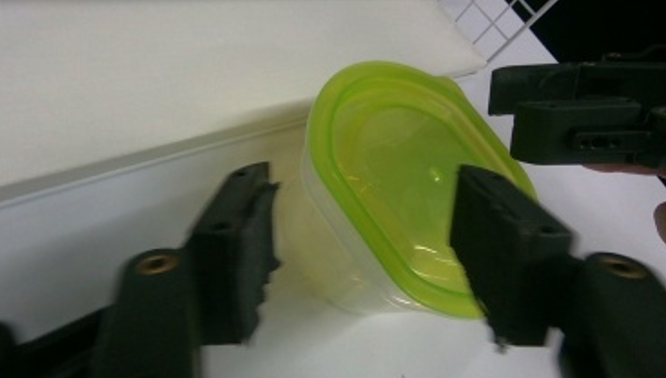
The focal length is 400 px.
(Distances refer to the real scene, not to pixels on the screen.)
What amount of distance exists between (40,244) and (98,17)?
0.098m

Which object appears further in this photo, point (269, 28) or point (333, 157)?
point (269, 28)

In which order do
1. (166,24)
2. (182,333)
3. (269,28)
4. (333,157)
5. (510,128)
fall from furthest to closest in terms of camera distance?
(510,128)
(269,28)
(166,24)
(333,157)
(182,333)

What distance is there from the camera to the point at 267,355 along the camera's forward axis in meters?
0.146

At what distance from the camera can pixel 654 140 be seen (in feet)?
0.495

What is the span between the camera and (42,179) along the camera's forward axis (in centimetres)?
12.6

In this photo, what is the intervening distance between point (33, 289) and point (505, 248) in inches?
5.32

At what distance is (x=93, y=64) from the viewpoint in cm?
15.1

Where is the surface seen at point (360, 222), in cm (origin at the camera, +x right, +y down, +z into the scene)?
(0.8, 1.0, 11.5)

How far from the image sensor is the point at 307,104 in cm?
20.3

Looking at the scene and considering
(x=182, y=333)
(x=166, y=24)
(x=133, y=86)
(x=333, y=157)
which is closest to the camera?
(x=182, y=333)

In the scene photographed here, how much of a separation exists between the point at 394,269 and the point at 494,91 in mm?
133

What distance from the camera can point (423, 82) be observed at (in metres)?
0.170

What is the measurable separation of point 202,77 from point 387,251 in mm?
118

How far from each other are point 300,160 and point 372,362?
3.89 inches

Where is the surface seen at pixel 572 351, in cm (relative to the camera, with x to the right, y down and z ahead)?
(4.3, 2.9, 7.1)

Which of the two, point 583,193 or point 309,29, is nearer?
point 309,29

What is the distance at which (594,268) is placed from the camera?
0.231 ft

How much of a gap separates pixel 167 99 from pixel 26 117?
49 millimetres

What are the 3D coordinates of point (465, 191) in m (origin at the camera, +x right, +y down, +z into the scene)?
(0.033, 0.001, 0.098)

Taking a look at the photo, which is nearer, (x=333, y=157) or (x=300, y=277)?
(x=333, y=157)

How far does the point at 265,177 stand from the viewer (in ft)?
0.331

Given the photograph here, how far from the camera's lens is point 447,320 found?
195 mm
